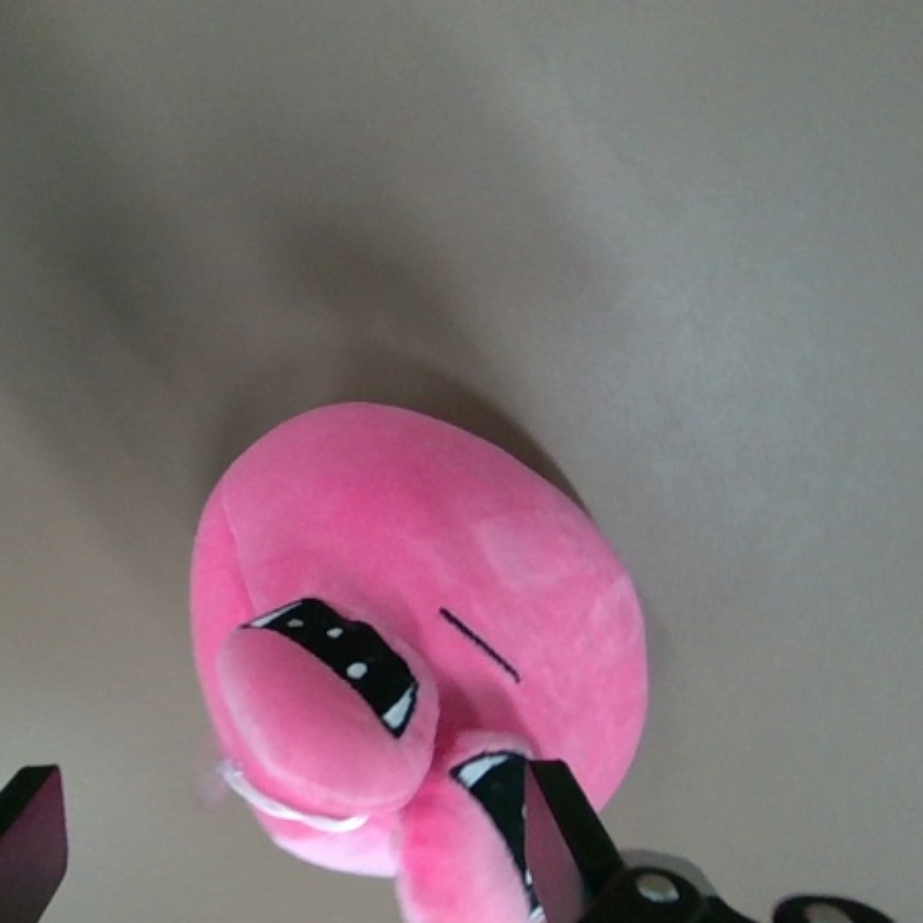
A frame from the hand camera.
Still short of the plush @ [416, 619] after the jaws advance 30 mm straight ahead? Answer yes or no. yes
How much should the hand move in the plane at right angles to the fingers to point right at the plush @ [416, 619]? 32 mm to the right; 12 mm up
